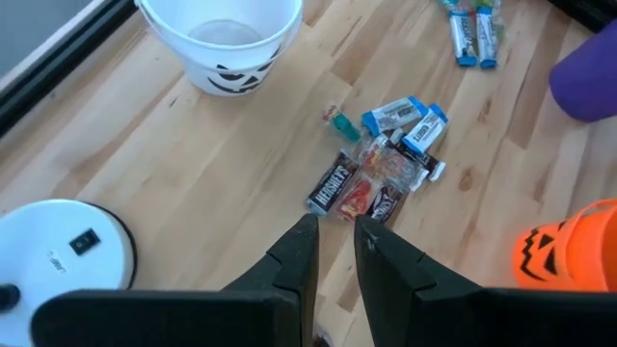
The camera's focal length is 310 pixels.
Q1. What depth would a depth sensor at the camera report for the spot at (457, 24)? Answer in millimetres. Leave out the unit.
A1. 477

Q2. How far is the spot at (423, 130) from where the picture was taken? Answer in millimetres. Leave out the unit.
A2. 404

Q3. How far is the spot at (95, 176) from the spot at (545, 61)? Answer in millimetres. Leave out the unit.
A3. 671

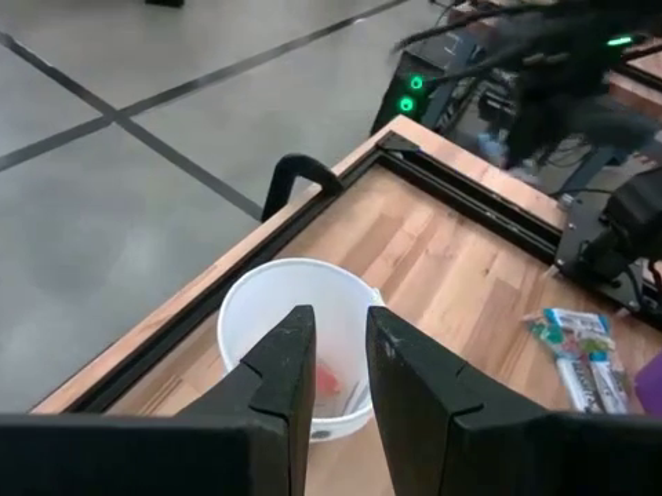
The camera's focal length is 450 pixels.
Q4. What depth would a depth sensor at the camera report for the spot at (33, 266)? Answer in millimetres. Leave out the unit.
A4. 1392

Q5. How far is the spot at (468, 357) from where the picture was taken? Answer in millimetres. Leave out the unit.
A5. 524

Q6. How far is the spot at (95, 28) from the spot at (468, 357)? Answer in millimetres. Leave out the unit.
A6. 2892

